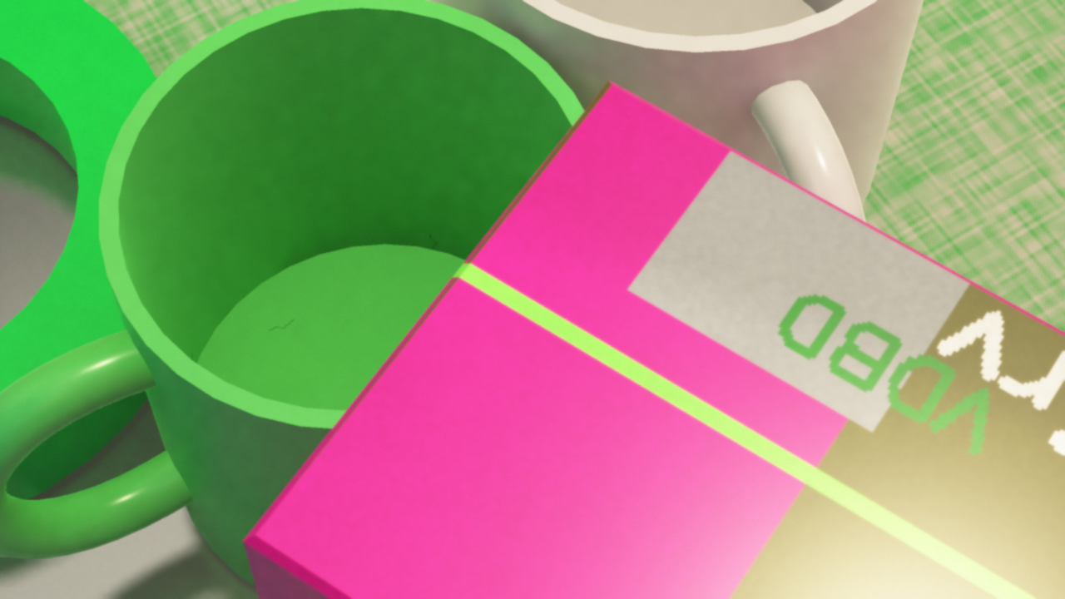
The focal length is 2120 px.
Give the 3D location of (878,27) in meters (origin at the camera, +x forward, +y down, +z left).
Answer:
(0.344, -0.044, -0.056)

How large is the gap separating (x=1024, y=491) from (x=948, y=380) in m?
0.012

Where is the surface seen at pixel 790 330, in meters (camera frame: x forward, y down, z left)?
(0.183, 0.003, -0.022)

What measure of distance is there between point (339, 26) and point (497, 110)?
0.099ft

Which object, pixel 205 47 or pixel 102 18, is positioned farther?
pixel 102 18

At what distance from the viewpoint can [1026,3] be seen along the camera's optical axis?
0.443m

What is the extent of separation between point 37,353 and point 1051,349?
0.232 metres

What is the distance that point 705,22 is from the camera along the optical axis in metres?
0.434

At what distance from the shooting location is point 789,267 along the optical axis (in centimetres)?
18.6

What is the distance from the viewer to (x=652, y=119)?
7.63 inches

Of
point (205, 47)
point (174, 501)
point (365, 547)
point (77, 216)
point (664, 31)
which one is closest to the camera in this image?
point (365, 547)

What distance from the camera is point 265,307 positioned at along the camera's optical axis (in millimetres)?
401

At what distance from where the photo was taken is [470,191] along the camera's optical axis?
0.384 metres

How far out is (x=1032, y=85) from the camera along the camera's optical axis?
43.3cm

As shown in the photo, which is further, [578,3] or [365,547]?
[578,3]

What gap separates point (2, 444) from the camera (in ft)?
1.048

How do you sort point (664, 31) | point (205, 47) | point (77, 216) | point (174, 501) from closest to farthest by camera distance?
point (205, 47), point (174, 501), point (77, 216), point (664, 31)

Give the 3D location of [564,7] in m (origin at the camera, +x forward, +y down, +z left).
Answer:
(0.333, -0.046, -0.005)

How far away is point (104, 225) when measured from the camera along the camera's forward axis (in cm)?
32.2

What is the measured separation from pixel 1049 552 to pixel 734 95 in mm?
176

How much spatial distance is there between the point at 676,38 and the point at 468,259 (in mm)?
151
